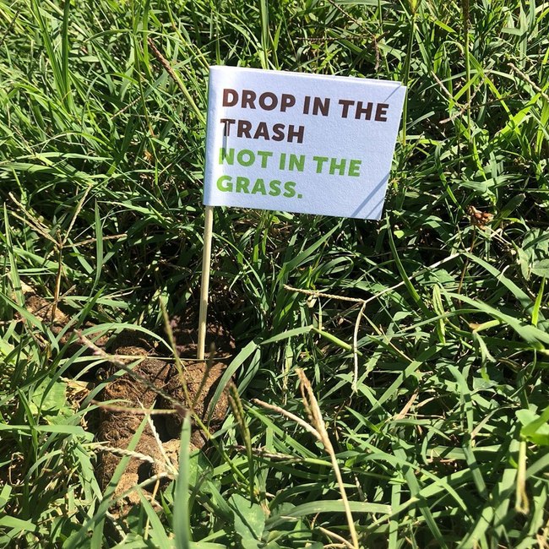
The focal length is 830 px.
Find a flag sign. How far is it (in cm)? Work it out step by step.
Location: (300, 141)
Edges: (207, 138), (393, 146)
Size in the image = √((393 - 207)² + (146 - 138)²) = 186 px
True size ≈ 6.3 cm
Depth = focal length · true size / size in the image = 830 · 6.3 / 186 = 28.1 cm
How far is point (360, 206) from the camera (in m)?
0.29
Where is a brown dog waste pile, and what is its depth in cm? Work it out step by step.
Location: (149, 396)
Edges: (135, 332), (155, 489)
Size in the image = √((155 - 135)² + (489 - 332)²) = 158 px
True size ≈ 5.9 cm
Depth = focal length · true size / size in the image = 830 · 5.9 / 158 = 31.0 cm
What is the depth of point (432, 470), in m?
0.28
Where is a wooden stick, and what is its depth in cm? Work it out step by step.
Location: (204, 277)
Edges: (199, 360), (209, 206)
Size in the image = √((209 - 199)² + (360 - 206)²) = 154 px
True size ≈ 5.6 cm
Depth = focal length · true size / size in the image = 830 · 5.6 / 154 = 30.2 cm
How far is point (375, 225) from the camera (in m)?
0.34
